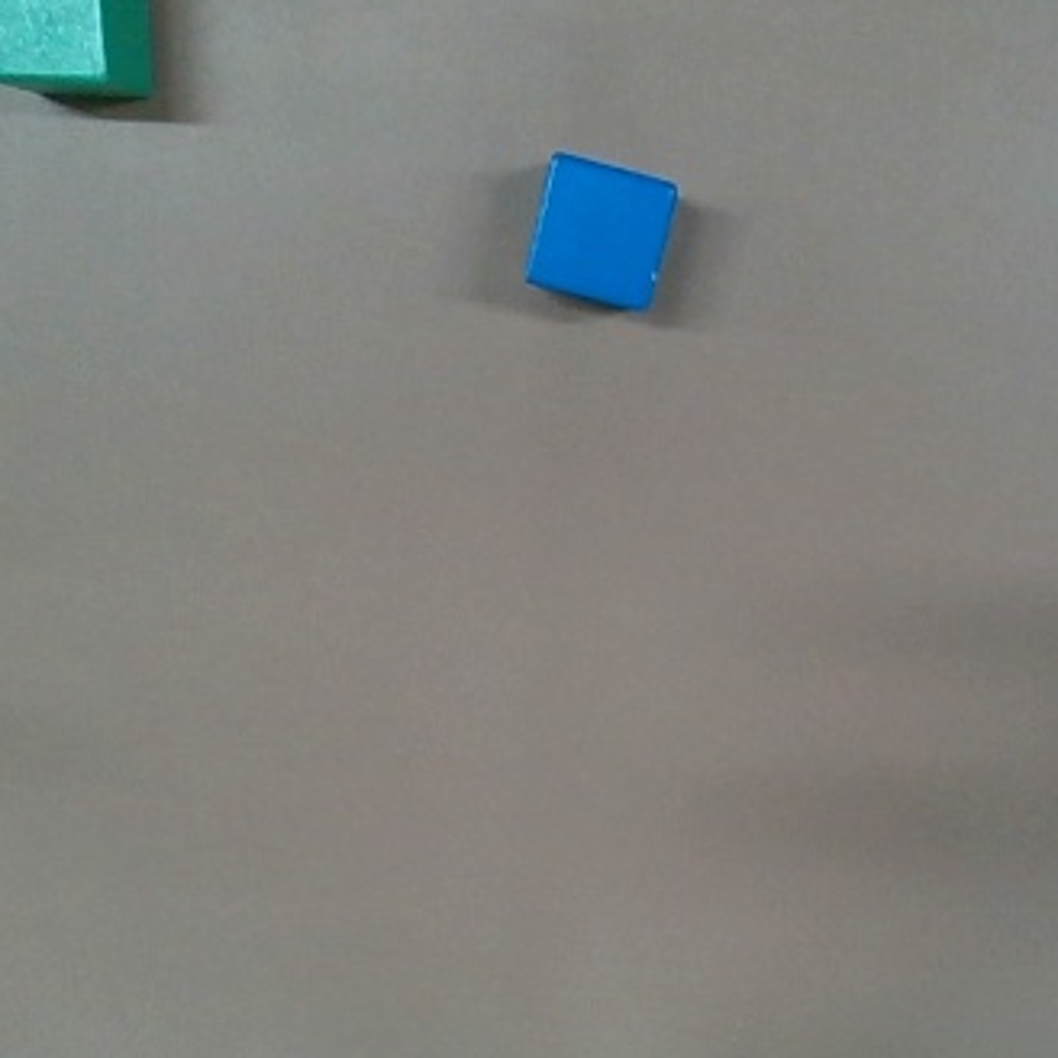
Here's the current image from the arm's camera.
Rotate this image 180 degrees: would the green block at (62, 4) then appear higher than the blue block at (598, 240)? No
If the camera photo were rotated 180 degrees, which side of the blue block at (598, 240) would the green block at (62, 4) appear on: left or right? Right
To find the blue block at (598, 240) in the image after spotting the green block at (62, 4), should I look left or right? Right
